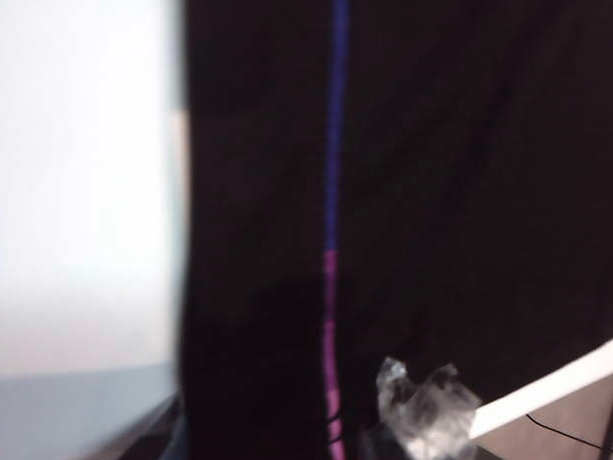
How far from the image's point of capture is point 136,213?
3.53 inches

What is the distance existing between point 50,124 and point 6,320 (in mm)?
36

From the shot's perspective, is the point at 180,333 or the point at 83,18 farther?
the point at 180,333

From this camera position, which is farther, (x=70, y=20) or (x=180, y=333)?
(x=180, y=333)

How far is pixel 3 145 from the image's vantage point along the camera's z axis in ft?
0.250

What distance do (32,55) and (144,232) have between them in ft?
0.117

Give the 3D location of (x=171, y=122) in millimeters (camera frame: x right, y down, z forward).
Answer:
(-26, -21, 89)

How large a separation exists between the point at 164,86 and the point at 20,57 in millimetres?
23

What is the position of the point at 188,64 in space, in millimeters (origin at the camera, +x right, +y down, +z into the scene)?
(-23, -32, 88)

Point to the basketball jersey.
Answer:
[436, 192]

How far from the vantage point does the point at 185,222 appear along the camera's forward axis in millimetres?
95

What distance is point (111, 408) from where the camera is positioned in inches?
3.81

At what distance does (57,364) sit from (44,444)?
17 mm

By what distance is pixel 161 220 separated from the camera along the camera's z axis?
0.092 m

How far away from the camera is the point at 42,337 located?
86 millimetres

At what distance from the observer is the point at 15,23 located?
0.239ft

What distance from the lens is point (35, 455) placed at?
91mm
